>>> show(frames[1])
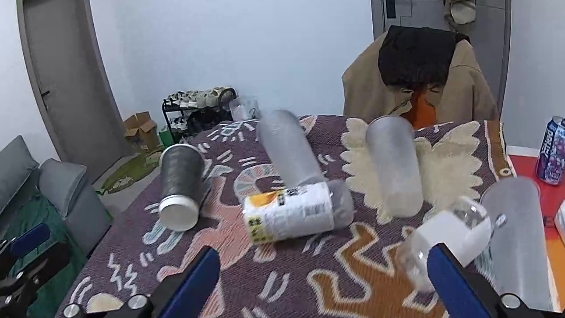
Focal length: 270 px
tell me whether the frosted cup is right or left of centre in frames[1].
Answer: right
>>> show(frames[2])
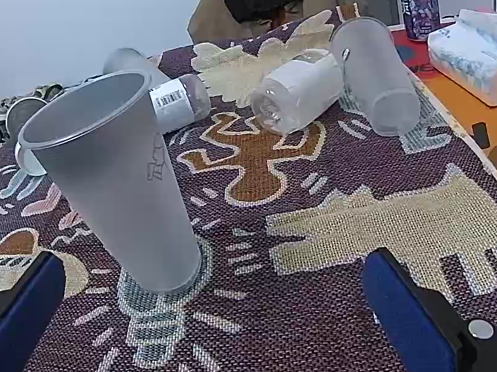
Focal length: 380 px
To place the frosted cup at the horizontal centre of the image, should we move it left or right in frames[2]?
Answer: right
